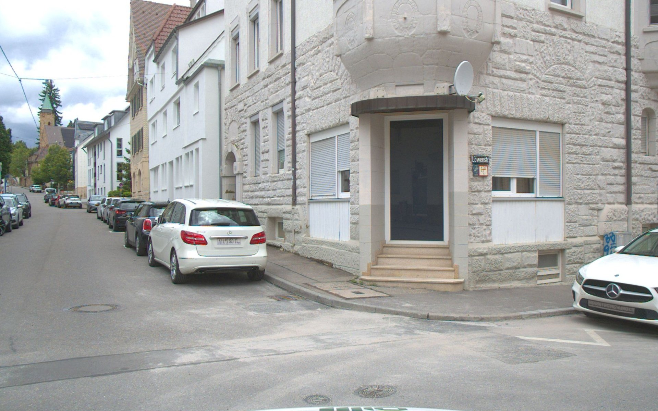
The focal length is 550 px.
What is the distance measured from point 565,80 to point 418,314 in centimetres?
678

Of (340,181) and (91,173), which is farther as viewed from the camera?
(91,173)

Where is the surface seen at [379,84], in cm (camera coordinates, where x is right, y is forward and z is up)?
(85, 1046, 212)

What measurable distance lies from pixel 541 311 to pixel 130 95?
50.6 meters

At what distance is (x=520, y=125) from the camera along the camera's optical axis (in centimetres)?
1120

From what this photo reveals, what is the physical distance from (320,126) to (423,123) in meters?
3.01

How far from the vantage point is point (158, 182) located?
36766mm

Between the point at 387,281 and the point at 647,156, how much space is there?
7.83m

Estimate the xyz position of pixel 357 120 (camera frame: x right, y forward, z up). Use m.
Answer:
(0.47, 11.26, 1.58)

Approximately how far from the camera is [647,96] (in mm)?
13401

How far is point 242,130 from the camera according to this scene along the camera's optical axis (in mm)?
18810

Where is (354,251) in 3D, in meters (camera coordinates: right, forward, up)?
(0.40, 11.30, -0.97)

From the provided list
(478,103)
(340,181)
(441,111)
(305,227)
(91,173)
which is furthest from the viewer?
(91,173)

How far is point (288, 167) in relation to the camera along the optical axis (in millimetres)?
14939

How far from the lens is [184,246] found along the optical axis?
396 inches

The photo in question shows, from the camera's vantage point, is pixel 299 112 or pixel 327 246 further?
pixel 299 112

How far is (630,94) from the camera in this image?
13.0 metres

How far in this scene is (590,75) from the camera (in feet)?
40.1

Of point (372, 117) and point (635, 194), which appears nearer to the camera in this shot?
point (372, 117)

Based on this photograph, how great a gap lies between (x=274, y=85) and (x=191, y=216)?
654cm

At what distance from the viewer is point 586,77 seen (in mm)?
12121

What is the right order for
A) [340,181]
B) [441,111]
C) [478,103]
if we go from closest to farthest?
[478,103] < [441,111] < [340,181]

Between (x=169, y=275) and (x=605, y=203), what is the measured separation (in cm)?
976
